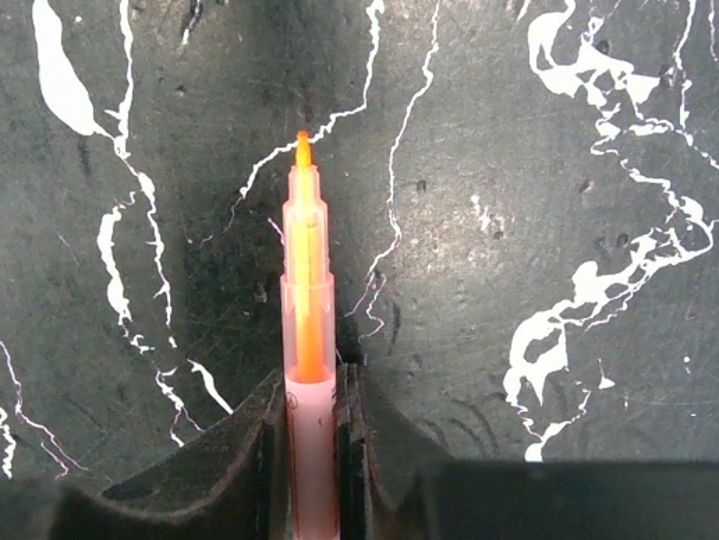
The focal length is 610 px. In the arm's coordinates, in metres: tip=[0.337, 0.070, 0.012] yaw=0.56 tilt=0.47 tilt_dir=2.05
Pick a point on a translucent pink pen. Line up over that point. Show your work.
Translucent pink pen: pixel (310, 307)
Spot straight below the gripper: (315, 377)
Gap right in the image ≈ -0.001 m
Gap up in the image ≈ 0.027 m
Image right, in the arm's axes = (cos(yaw), sin(yaw)) = (cos(0.56), sin(0.56)) = (0.847, 0.531)
Image up, in the arm's axes = (-sin(yaw), cos(yaw)) = (-0.531, 0.847)
Move = gap right * image right + gap up * image up = -0.001 * (0.847, 0.531) + 0.027 * (-0.531, 0.847) = (-0.015, 0.022) m
New position = tip + move = (0.337, 0.070) + (-0.015, 0.022) = (0.322, 0.092) m
Distance to move = sqrt((-0.015)^2 + 0.022^2) = 0.027 m
Lined up before moving (within 0.02 m)? 0.027 >= 0.02, so no
